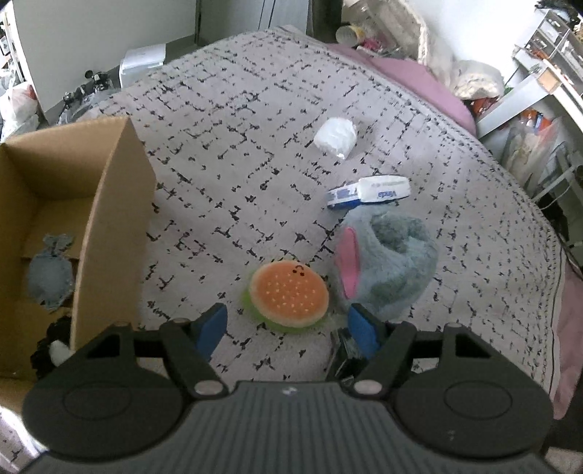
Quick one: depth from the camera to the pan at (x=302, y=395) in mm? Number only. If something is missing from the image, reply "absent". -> absent
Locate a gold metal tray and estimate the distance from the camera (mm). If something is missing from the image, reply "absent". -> absent
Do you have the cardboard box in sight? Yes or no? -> Yes
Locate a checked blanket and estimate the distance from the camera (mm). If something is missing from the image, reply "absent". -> absent
